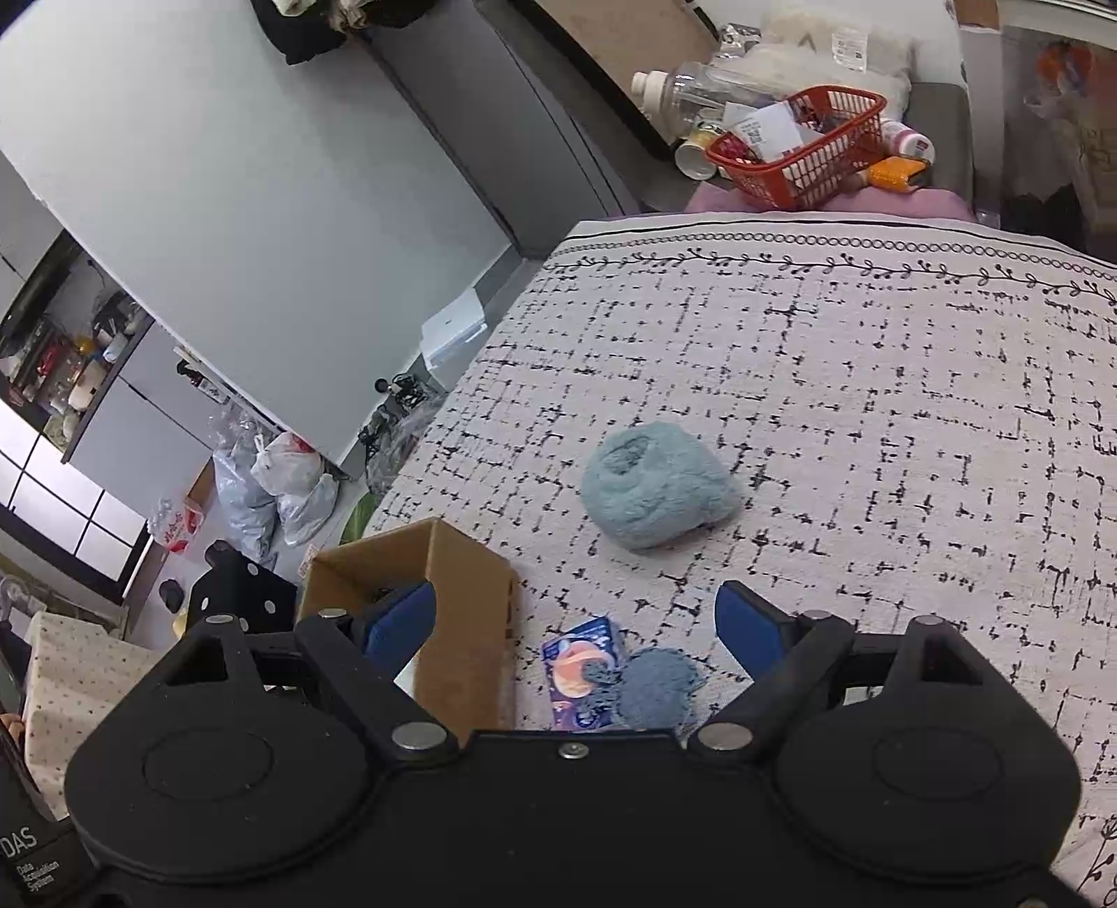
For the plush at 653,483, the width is 8.5cm.
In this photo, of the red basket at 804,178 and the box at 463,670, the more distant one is the red basket.
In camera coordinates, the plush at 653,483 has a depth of 29.9cm.
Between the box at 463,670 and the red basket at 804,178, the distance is 52.3cm.
